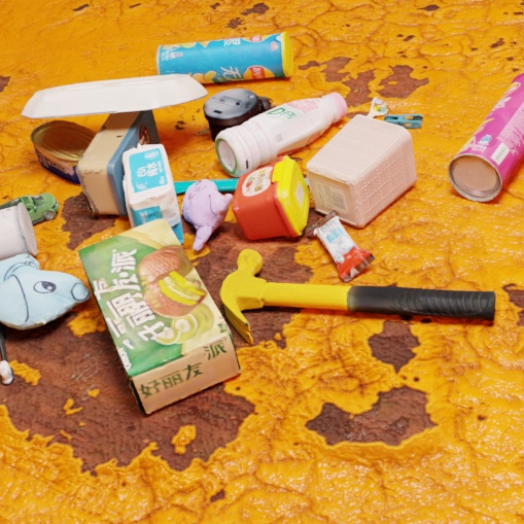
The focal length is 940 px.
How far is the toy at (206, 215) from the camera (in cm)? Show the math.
Endpoints: (231, 194), (192, 247)
Actual size ≈ 8.4 cm
Size in the image = √((231 − 192)² + (247 − 194)²) = 66 px
Distance = focal length × actual size ÷ size in the image = 940 × 8.4 ÷ 66 = 119.6 cm
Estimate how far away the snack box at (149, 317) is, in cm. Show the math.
Endpoints: (126, 231), (194, 394)
Actual size ≈ 19.6 cm
Size in the image = √((194 − 126)² + (394 − 231)²) = 177 px
Distance = focal length × actual size ÷ size in the image = 940 × 19.6 ÷ 177 = 104.1 cm
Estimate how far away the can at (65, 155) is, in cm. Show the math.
Endpoints: (30, 135), (84, 153)
Actual size ≈ 8.2 cm
Size in the image = √((84 − 30)² + (153 − 135)²) = 57 px
Distance = focal length × actual size ÷ size in the image = 940 × 8.2 ÷ 57 = 135.2 cm
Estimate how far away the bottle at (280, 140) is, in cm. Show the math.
Endpoints: (218, 159), (345, 100)
Actual size ≈ 19.2 cm
Size in the image = √((345 − 218)² + (159 − 100)²) = 140 px
Distance = focal length × actual size ÷ size in the image = 940 × 19.2 ÷ 140 = 128.9 cm
